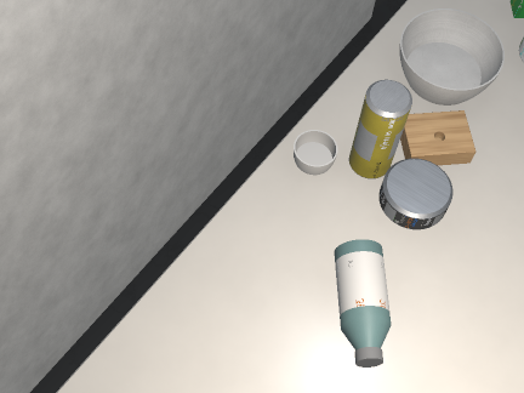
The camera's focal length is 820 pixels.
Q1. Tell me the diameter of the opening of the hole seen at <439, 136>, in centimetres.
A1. 1.4

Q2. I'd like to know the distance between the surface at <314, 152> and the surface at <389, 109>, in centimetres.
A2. 15.0

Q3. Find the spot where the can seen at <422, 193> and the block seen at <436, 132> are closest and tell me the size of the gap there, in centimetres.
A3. 0.6

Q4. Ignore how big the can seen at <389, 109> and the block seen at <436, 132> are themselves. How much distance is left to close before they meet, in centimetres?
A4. 2.0

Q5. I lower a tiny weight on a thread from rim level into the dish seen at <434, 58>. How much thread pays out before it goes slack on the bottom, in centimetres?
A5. 4.7

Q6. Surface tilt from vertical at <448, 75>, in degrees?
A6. 90

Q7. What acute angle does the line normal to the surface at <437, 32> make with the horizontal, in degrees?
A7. 22

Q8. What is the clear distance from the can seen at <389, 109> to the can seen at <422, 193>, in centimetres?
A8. 0.5

